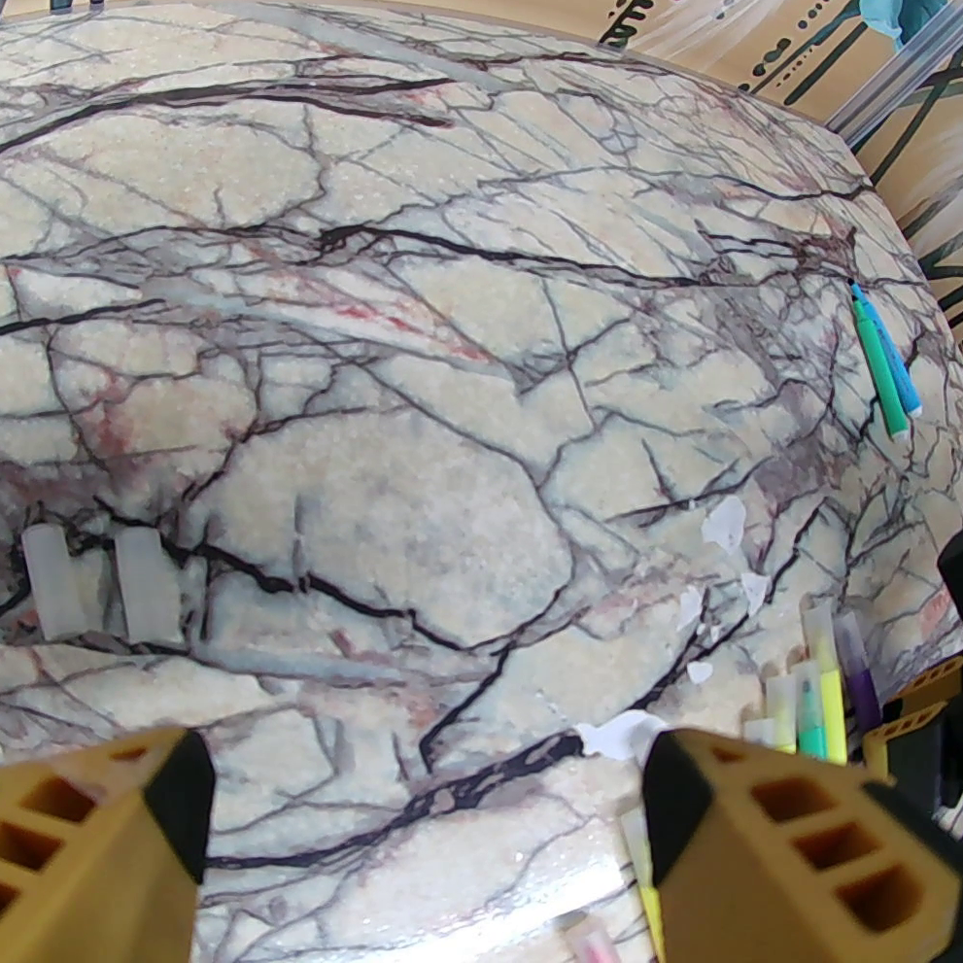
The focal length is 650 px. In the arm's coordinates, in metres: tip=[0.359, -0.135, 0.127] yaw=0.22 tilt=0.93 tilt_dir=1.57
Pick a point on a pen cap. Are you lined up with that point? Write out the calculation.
Pen cap: at (818, 615)
Spot straight below the gripper: (294, 728)
Gap right in the image ≈ 0.271 m
Gap up in the image ≈ 0.037 m
Image right, in the arm's axes = (cos(yaw), sin(yaw)) = (cos(0.22), sin(0.22)) = (0.976, 0.218)
Image up, in the arm's axes = (-sin(yaw), cos(yaw)) = (-0.218, 0.976)
Move = gap right * image right + gap up * image up = 0.271 * (0.976, 0.218) + 0.037 * (-0.218, 0.976) = (0.256, 0.095) m
Target = tip + move = (0.359, -0.135) + (0.256, 0.095) = (0.615, -0.040) m
Distance to move = sqrt(0.256^2 + 0.095^2) = 0.273 m
Lined up (within 0.02 m)? 0.273 >= 0.02, so no
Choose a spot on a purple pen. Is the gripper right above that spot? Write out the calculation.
Purple pen: at (852, 657)
Spot straight below the gripper: (294, 728)
Gap right in the image ≈ 0.302 m
Gap up in the image ≈ 0.009 m
Image right, in the arm's axes = (cos(yaw), sin(yaw)) = (cos(0.22), sin(0.22)) = (0.976, 0.218)
Image up, in the arm's axes = (-sin(yaw), cos(yaw)) = (-0.218, 0.976)
Move = gap right * image right + gap up * image up = 0.302 * (0.976, 0.218) + 0.009 * (-0.218, 0.976) = (0.293, 0.075) m
Target = tip + move = (0.359, -0.135) + (0.293, 0.075) = (0.652, -0.060) m
Distance to move = sqrt(0.293^2 + 0.075^2) = 0.302 m
Lined up (within 0.02 m)? 0.302 >= 0.02, so no
